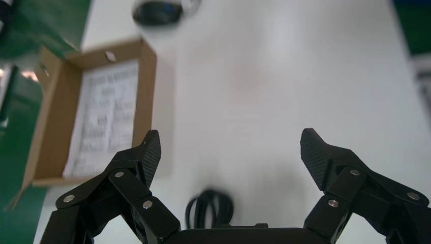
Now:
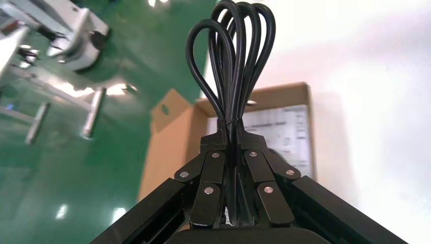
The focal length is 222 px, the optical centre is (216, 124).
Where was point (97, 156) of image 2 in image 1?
[11, 141]
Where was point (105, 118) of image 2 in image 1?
[18, 99]
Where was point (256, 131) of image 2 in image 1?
[117, 81]
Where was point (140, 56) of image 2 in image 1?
[58, 31]
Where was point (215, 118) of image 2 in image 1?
[88, 73]
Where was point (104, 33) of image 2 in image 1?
[9, 1]
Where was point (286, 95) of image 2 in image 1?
[135, 49]
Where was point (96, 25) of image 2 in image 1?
out of view
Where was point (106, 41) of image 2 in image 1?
[13, 12]
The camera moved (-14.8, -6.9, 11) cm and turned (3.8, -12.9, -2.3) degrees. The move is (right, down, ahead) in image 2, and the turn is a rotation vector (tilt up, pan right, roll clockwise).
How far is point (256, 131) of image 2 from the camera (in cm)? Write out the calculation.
Match in image 1: (117, 81)
Lens distortion: small
Corrected for the turn = (117, 81) rotated by (-3.8, 12.9, 2.3) degrees = (174, 96)
Disparity in x = 174 - 256 = -82 px
Pixels from centre = 174 - 216 = -42 px
Depth = (focal length * move right - pixels from centre * move ahead) / disparity = (222 * (-14.8) - (-42) * 11) / (-82) = (-3285.6 - (-462)) / (-82) = -2823.6 / (-82) = 34.4 cm
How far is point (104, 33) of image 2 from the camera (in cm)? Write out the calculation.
Match in image 1: (9, 1)
Lens distortion: small
Corrected for the turn = (9, 1) rotated by (-3.8, 12.9, 2.3) degrees = (95, 30)
Disparity in x = 95 - 104 = -9 px, too small to triangulate
Depth ≈ 231.2 cm
